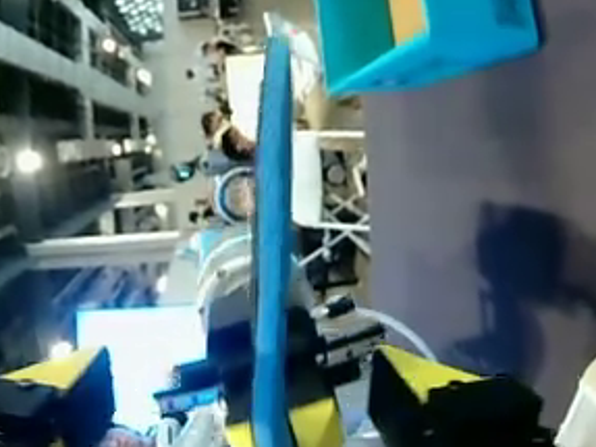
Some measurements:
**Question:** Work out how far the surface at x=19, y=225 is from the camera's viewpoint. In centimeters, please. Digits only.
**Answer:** 605.0

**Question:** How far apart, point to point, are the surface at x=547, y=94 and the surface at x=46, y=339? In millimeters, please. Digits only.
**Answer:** 7537

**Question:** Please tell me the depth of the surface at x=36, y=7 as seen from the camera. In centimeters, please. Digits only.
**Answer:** 592.1

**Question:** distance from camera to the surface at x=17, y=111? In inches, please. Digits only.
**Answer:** 230.5

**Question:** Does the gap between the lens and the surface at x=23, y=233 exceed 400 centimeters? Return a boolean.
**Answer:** true

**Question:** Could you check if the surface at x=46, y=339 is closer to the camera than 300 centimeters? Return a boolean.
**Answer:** false

